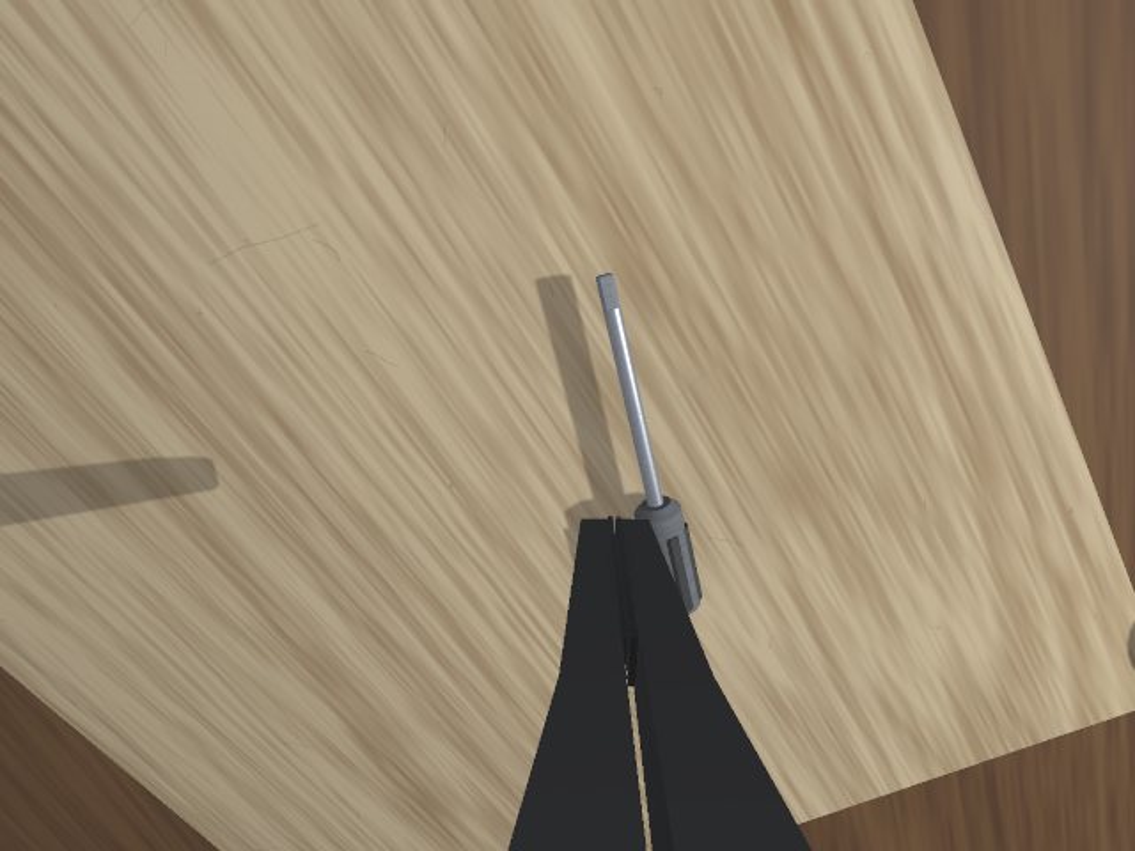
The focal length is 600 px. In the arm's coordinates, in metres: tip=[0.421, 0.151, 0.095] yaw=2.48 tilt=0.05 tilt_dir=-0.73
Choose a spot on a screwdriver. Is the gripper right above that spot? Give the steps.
Screwdriver: at (655, 504)
Going straight down, the gripper lands at: (610, 417)
Error right in the picture ≈ 0.016 m
Error up in the picture ≈ -0.027 m
Picture right, in the arm's axes = (cos(yaw), sin(yaw)) = (cos(2.48), sin(2.48)) = (-0.789, 0.614)
Picture up, in the arm's axes = (-sin(yaw), cos(yaw)) = (-0.614, -0.789)
Move = error right · picture right + error up · picture up = 0.016 · (-0.789, 0.614) + (-0.027) · (-0.614, -0.789) = (0.004, 0.031) m
New position = tip + move = (0.421, 0.151) + (0.004, 0.031) = (0.425, 0.182) m
Length of the move = √(0.004² + 0.031²) = 0.031 m
Lined up (within 0.02 m)? 0.031 ≥ 0.02, so no
